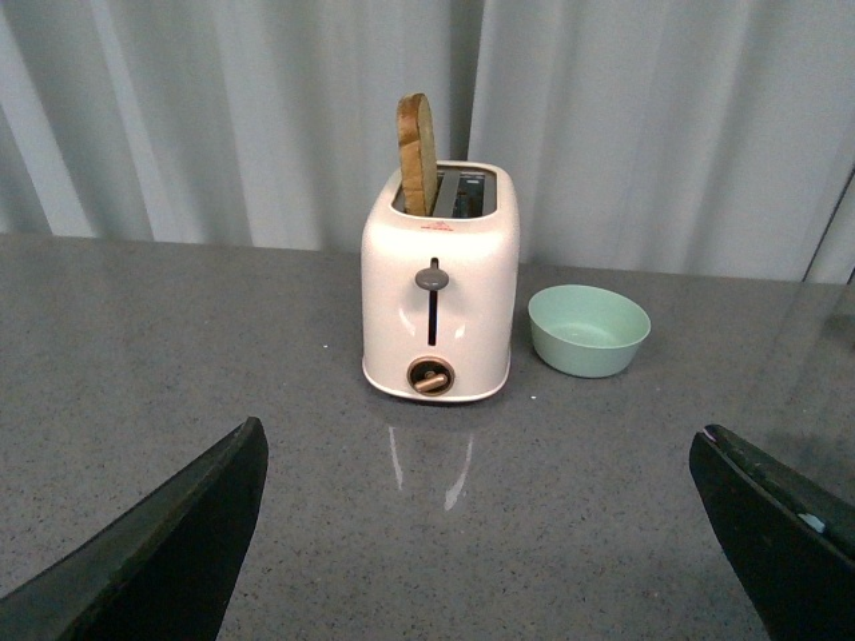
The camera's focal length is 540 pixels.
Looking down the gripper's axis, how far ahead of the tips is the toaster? About 27.9 centimetres.
